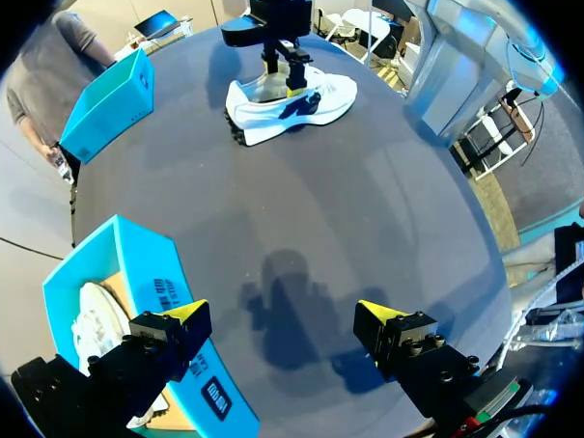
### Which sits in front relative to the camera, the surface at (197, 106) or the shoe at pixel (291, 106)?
shoe at pixel (291, 106)

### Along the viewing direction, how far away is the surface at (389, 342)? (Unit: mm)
64

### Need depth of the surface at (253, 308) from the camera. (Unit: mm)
282

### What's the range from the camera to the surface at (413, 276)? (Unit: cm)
29.6

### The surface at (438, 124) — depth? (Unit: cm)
63.2

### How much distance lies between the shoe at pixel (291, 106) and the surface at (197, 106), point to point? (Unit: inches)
10.4

